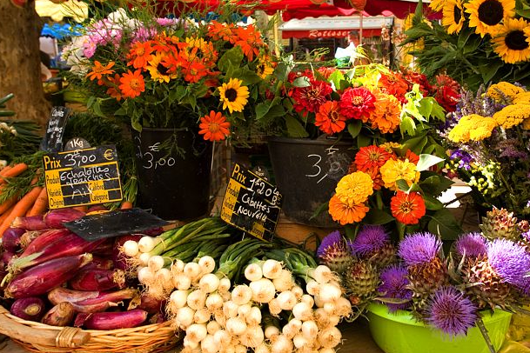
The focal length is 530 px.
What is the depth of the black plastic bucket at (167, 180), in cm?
191.7
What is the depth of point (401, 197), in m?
1.563
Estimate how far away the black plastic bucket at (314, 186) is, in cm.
181.2
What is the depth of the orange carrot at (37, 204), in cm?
220.9
